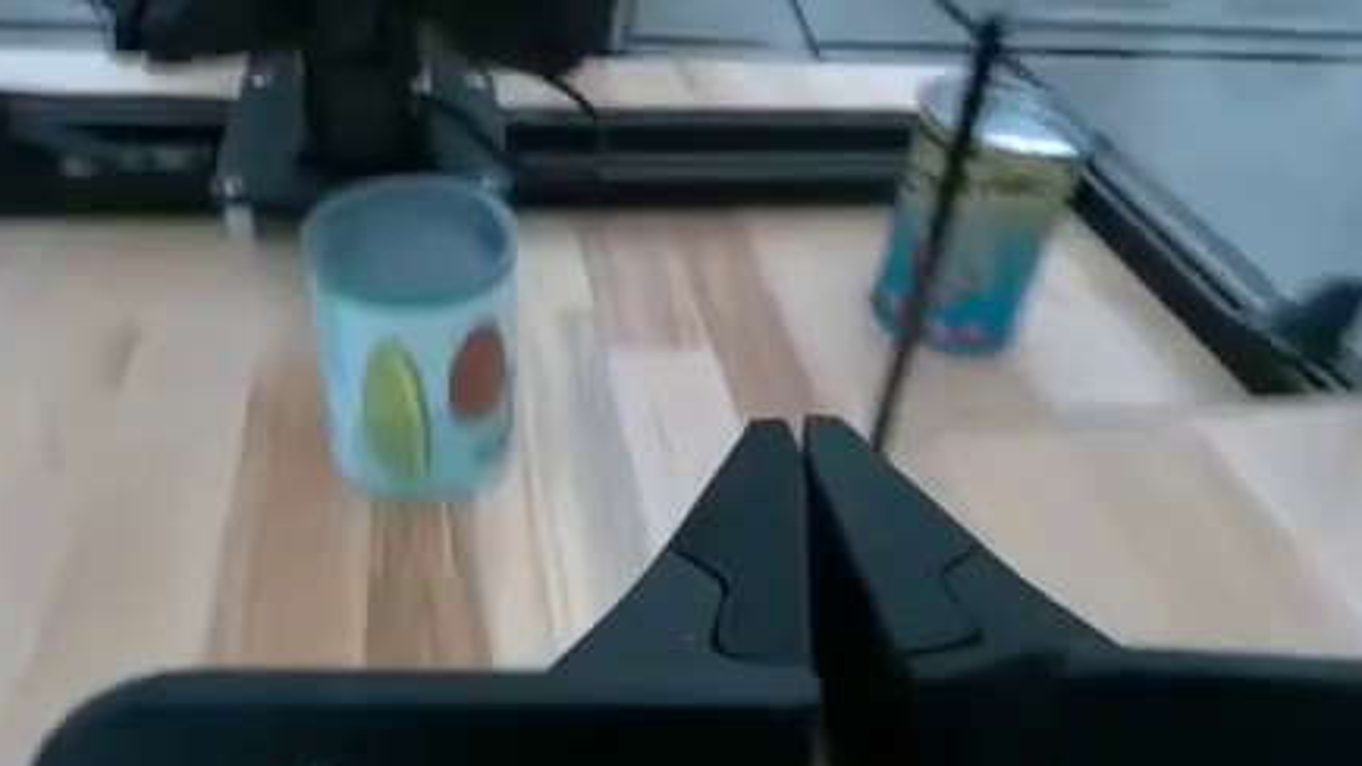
length the vegetable-label can near (418, 337) please
Reply in plain English. 10.6 centimeters, roughly.
Hey, how wide's the vegetable-label can near (418, 337)? Reply in plain English. 6.1 centimeters
Give me the depth of the vegetable-label can near (418, 337). Reply in plain English. 30.4 centimeters.
